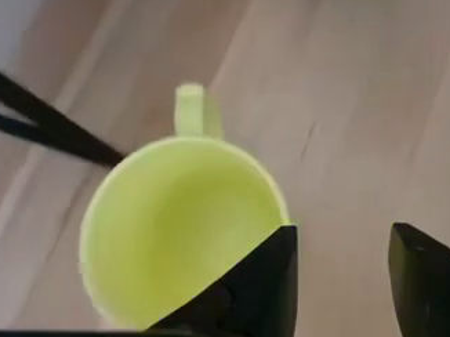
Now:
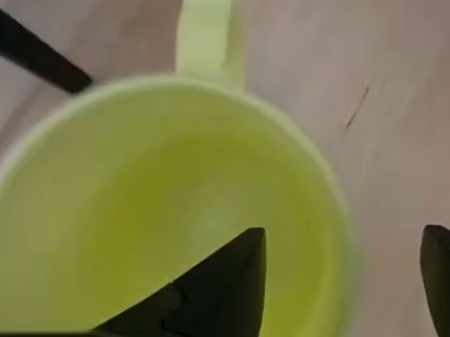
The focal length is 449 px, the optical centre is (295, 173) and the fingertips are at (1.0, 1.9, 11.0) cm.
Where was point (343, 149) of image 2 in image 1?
[299, 177]
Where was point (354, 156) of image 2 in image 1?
[307, 181]
